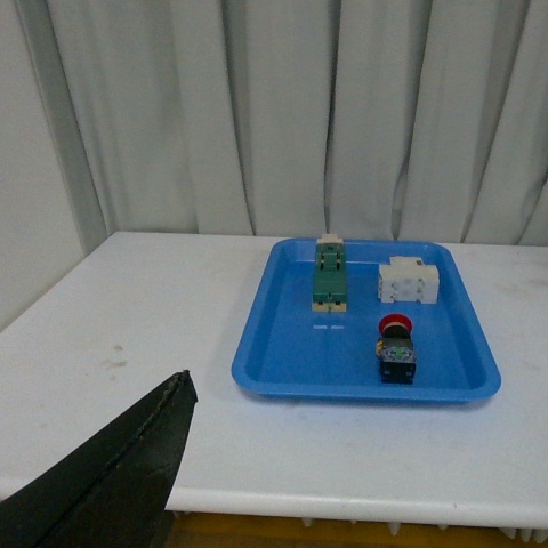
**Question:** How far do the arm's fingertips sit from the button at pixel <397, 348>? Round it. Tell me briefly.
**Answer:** It's 15 inches.

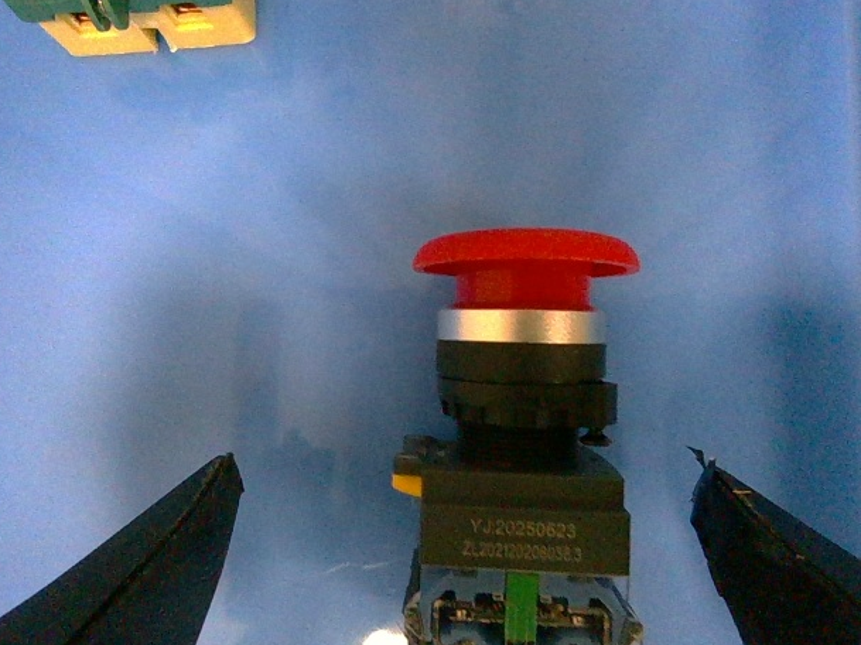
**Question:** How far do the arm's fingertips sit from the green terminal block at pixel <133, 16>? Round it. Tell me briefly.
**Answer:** It's 4 inches.

